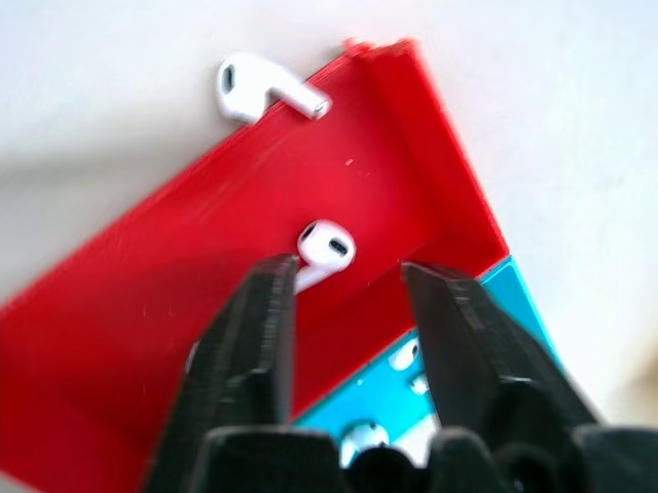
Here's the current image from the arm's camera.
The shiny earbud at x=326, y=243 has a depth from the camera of 0.13 metres.
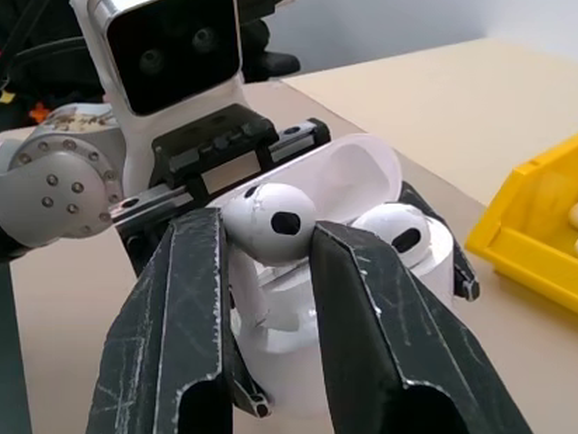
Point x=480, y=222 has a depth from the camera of 0.39 metres.
